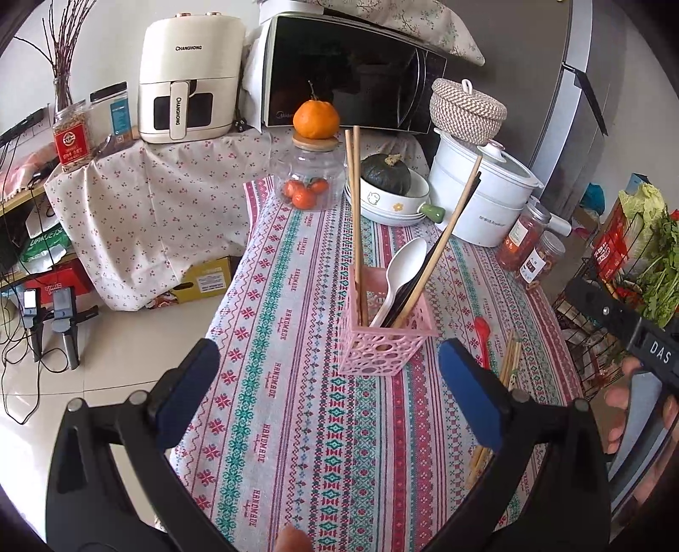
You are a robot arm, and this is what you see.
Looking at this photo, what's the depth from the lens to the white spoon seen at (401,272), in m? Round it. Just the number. 0.24
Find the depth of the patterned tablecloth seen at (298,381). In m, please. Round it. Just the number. 0.25
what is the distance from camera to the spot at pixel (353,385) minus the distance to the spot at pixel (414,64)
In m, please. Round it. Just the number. -0.19
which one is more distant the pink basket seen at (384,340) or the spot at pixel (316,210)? spot at pixel (316,210)
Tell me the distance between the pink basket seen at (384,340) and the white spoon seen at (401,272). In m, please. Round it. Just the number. 0.07
